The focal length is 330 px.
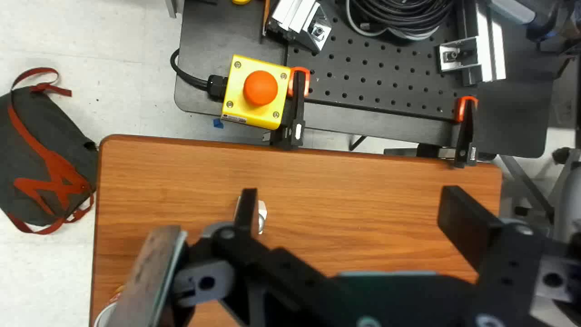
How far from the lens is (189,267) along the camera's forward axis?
109mm

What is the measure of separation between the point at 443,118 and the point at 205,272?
1.624 feet

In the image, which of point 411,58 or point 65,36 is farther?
point 65,36

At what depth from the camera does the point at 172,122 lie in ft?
3.70

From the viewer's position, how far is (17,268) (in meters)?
1.03

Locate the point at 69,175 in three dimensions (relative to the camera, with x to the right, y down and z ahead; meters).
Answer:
(-0.637, 0.031, 0.953)

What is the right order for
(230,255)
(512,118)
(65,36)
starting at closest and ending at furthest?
(230,255) < (512,118) < (65,36)

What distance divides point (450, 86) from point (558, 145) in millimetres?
1110

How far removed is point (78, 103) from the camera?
106.0cm

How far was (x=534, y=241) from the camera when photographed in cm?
11.1

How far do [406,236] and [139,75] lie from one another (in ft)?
3.21

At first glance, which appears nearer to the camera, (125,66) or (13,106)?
(13,106)

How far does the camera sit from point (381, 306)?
3.22 inches

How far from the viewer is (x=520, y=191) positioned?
1281mm

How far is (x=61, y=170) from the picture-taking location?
0.94m

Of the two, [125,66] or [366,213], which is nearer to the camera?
[366,213]

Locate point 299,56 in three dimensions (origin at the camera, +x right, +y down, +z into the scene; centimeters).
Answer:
(1.0, -15.1, 46.4)

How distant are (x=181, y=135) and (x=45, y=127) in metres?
0.37

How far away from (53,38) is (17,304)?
83.6cm

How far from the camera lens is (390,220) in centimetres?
51.6

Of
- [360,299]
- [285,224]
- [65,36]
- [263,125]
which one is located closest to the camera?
[360,299]

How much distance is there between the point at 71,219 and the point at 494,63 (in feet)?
3.81

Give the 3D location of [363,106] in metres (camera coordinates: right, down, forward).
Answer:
(0.105, -0.085, 0.487)
